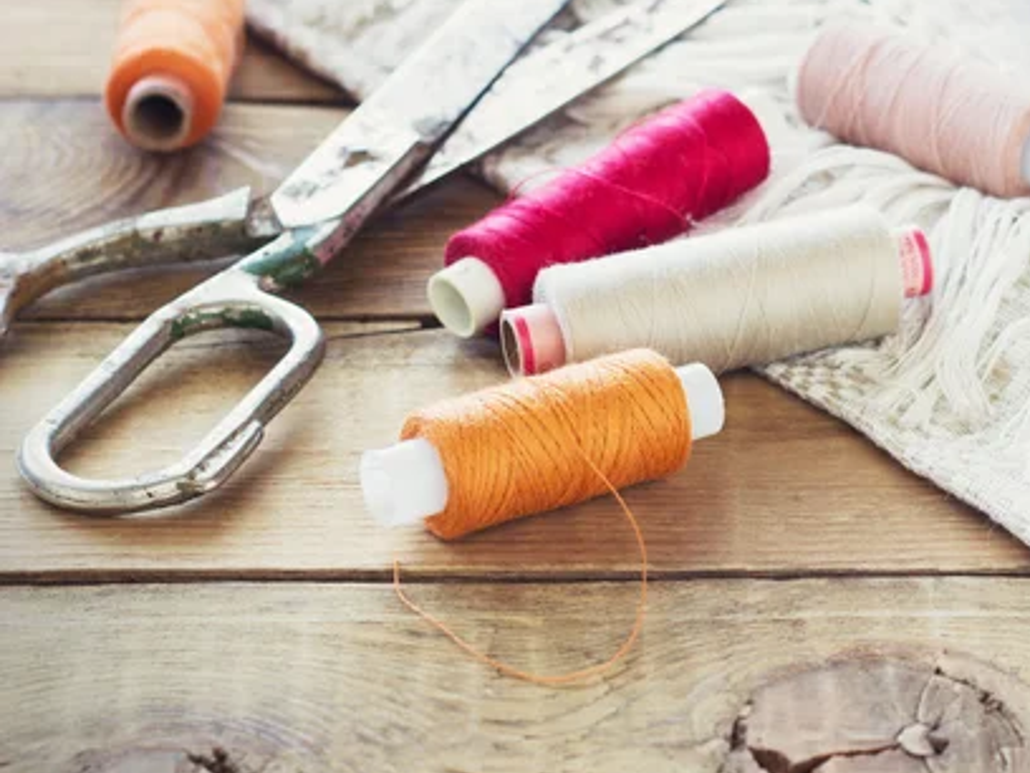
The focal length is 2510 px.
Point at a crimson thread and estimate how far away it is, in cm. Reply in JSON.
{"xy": [624, 193], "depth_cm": 47.5}
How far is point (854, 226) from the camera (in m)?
0.455
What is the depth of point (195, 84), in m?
0.502
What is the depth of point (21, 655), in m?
0.383
